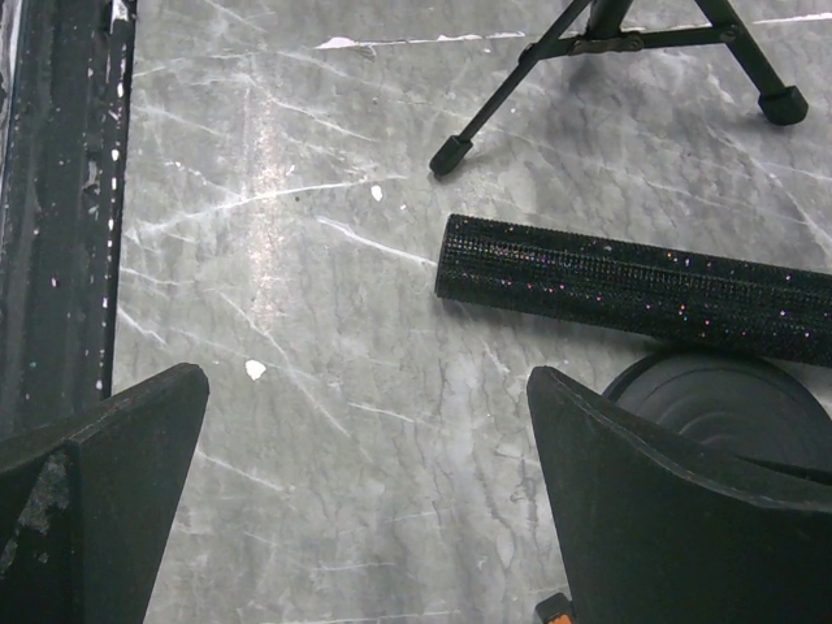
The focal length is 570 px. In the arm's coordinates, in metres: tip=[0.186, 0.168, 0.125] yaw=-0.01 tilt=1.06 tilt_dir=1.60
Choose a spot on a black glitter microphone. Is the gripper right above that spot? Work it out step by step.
Black glitter microphone: at (765, 311)
Going straight down, the gripper lands at: (390, 395)
Error right in the image ≈ 0.156 m
Error up in the image ≈ 0.033 m
Image right, in the arm's axes = (cos(yaw), sin(yaw)) = (cos(-0.01), sin(-0.01)) = (1.000, -0.010)
Image up, in the arm's axes = (-sin(yaw), cos(yaw)) = (0.010, 1.000)
Move = error right * image right + error up * image up = 0.156 * (1.000, -0.010) + 0.033 * (0.010, 1.000) = (0.156, 0.031) m
Goal = tip + move = (0.186, 0.168) + (0.156, 0.031) = (0.342, 0.199) m
Length of the move = sqrt(0.156^2 + 0.031^2) = 0.159 m
Lined up (within 0.02 m)? 0.159 >= 0.02, so no
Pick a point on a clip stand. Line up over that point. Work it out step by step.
Clip stand: at (784, 107)
Going straight down, the gripper lands at: (390, 395)
Error right in the image ≈ 0.190 m
Error up in the image ≈ 0.136 m
Image right, in the arm's axes = (cos(yaw), sin(yaw)) = (cos(-0.01), sin(-0.01)) = (1.000, -0.010)
Image up, in the arm's axes = (-sin(yaw), cos(yaw)) = (0.010, 1.000)
Move = error right * image right + error up * image up = 0.190 * (1.000, -0.010) + 0.136 * (0.010, 1.000) = (0.191, 0.134) m
Goal = tip + move = (0.186, 0.168) + (0.191, 0.134) = (0.377, 0.302) m
Length of the move = sqrt(0.191^2 + 0.134^2) = 0.233 m
Lined up to begin with (within 0.02 m)? 0.233 >= 0.02, so no
